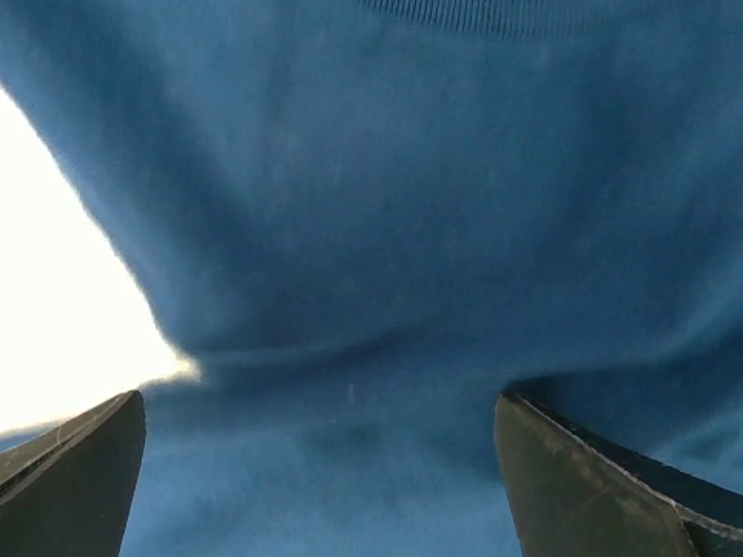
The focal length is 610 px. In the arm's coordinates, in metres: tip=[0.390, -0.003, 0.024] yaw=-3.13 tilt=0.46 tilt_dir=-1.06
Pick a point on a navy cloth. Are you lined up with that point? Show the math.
Navy cloth: at (398, 185)
Going straight down, the gripper lands at: (326, 387)
Error right in the picture ≈ 0.016 m
Error up in the picture ≈ 0.053 m
Picture right, in the arm's axes = (cos(yaw), sin(yaw)) = (cos(-3.13), sin(-3.13)) = (-1.000, -0.012)
Picture up, in the arm's axes = (-sin(yaw), cos(yaw)) = (0.012, -1.000)
Move = error right * picture right + error up * picture up = 0.016 * (-1.000, -0.012) + 0.053 * (0.012, -1.000) = (-0.015, -0.053) m
Target = tip + move = (0.390, -0.003) + (-0.015, -0.053) = (0.375, -0.056) m
Distance to move = sqrt((-0.015)^2 + (-0.053)^2) = 0.055 m
Lined up (within 0.02 m)? 0.055 >= 0.02, so no
